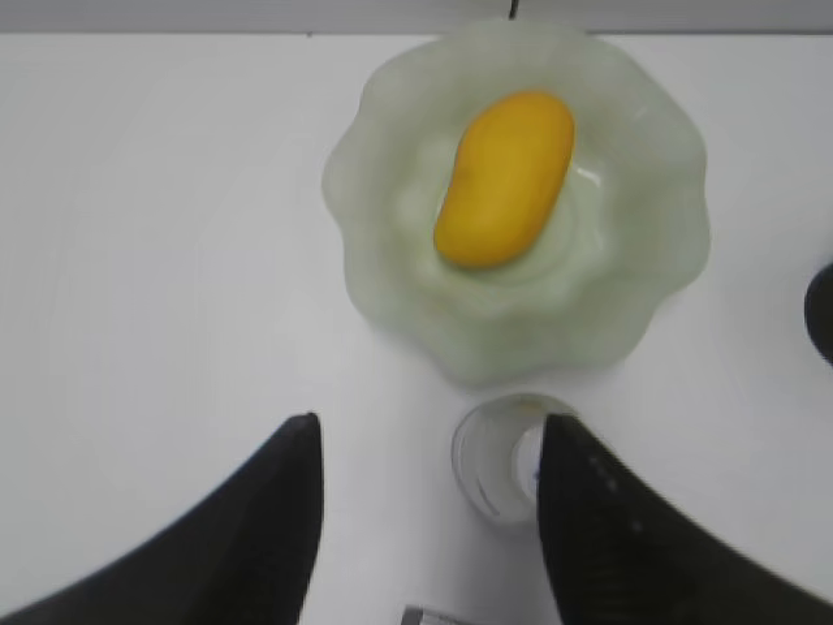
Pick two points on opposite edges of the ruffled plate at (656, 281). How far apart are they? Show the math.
Physical size ≈ 19.8 cm
Opposite edges: (337, 226), (706, 167)
Apparent size = sqrt((706 - 337)^2 + (226 - 167)^2) = 374 px
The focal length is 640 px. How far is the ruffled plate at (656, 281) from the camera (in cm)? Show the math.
Depth = focal length * physical size / apparent size = 640 * 19.8 / 374 = 33.9 cm
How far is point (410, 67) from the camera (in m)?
0.36
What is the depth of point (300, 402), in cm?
37.5
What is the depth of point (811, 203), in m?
0.39
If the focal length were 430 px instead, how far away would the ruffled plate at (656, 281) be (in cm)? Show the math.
Depth = focal length * physical size / apparent size = 430 * 19.8 / 374 = 22.8 cm
